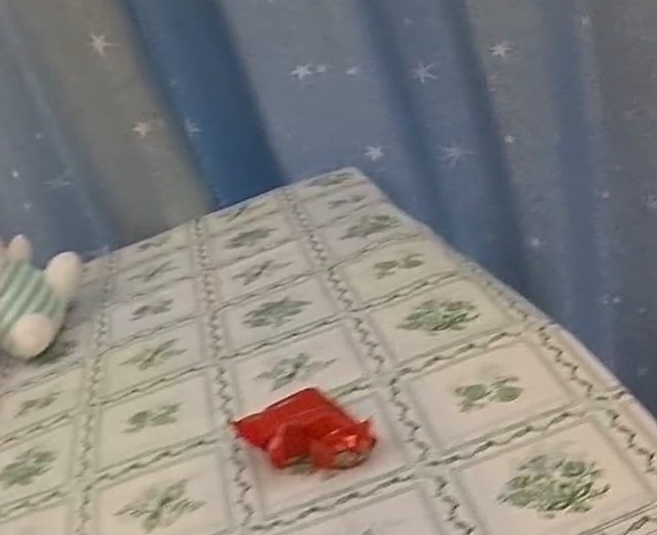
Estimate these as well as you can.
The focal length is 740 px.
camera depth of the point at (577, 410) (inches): 15
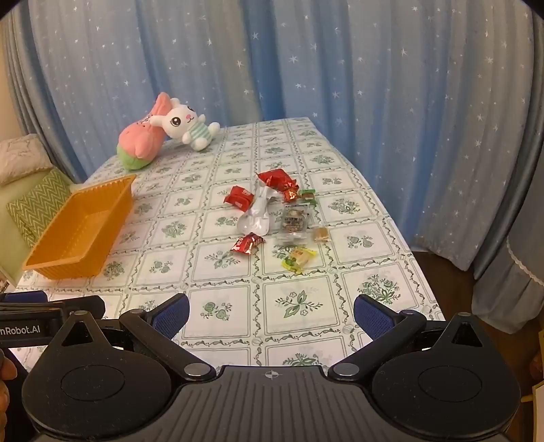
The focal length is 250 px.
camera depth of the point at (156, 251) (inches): 16
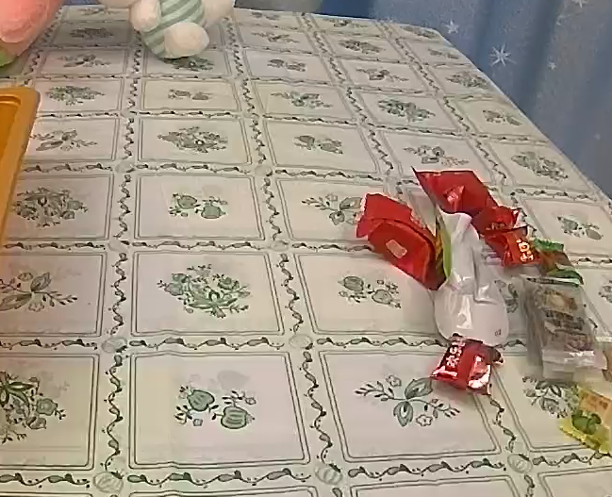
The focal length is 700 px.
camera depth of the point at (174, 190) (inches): 19
